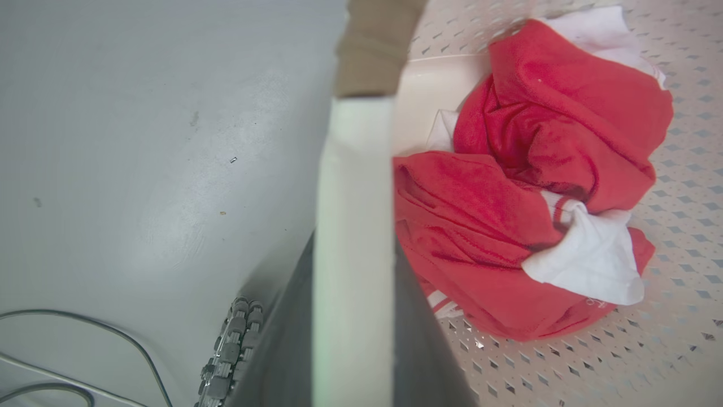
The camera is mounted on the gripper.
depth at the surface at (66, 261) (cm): 36
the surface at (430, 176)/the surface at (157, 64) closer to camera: surface at (430, 176)
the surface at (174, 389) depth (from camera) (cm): 43
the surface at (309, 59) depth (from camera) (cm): 38
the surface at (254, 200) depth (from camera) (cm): 39
